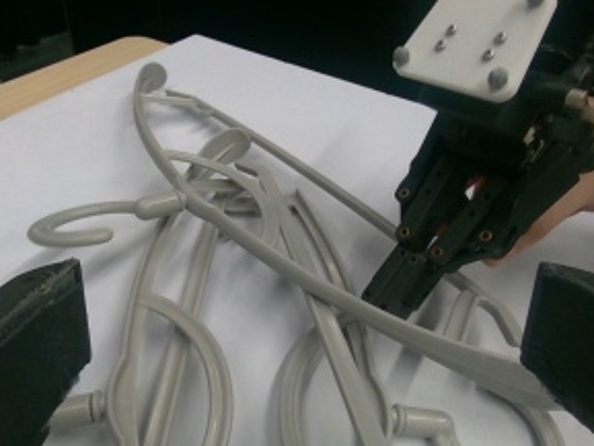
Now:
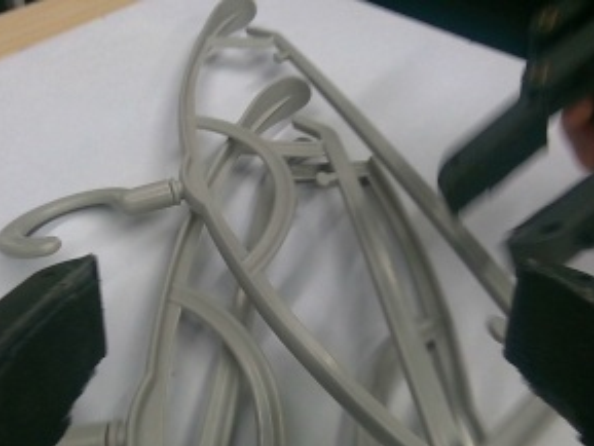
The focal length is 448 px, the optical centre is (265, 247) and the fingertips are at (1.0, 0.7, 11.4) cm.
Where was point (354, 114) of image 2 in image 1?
[288, 155]
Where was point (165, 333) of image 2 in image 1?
[135, 327]
